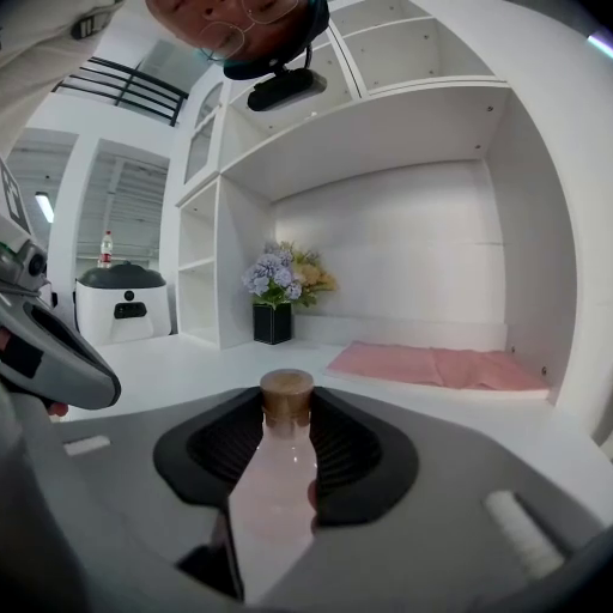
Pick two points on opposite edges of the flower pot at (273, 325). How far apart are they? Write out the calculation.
True size ~ 11.5 cm
Edges: (254, 323), (291, 323)
Size in the image = 291 - 254 = 37 px
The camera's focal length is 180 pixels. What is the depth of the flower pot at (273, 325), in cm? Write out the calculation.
Depth = focal length * true size / size in the image = 180 * 11.5 / 37 = 55.9 cm
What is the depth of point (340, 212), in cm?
51.2
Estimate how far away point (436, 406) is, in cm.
18.6
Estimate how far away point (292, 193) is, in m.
0.58
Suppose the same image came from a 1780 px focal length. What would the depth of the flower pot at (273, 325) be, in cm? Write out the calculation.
Depth = focal length * true size / size in the image = 1780 * 11.5 / 37 = 553.2 cm
